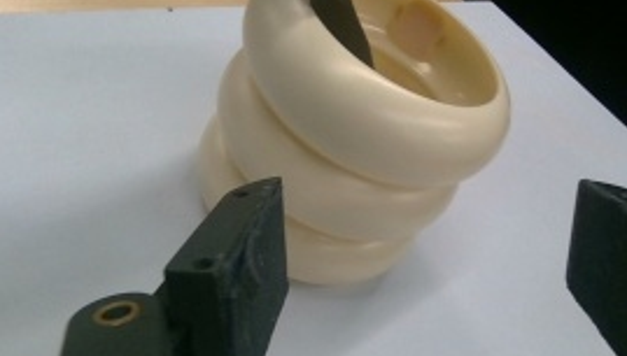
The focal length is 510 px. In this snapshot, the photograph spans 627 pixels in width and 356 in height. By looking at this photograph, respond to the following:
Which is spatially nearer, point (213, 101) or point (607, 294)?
point (607, 294)

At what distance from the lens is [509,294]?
10.19 inches

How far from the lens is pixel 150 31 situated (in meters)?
0.287

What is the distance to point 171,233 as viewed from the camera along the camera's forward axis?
20.7cm

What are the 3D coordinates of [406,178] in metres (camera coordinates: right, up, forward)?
(0.030, 0.000, 0.161)

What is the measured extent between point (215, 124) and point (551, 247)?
0.715 feet

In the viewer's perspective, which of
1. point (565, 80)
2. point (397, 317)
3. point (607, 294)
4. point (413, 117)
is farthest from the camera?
point (565, 80)

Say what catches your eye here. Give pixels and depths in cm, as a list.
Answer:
- holder (348,150): 15.7 cm

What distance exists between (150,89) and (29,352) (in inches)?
5.34

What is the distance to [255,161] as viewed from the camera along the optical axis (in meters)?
0.180

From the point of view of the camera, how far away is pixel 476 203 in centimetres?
30.0

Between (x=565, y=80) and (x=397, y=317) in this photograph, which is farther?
(x=565, y=80)

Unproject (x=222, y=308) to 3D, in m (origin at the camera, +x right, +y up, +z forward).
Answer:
(-0.013, -0.019, 0.074)

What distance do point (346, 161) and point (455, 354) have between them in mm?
116

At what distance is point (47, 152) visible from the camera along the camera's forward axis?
211 millimetres

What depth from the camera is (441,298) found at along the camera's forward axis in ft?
0.779

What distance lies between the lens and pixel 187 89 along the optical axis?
267 mm

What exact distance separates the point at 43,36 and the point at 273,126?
0.478 ft
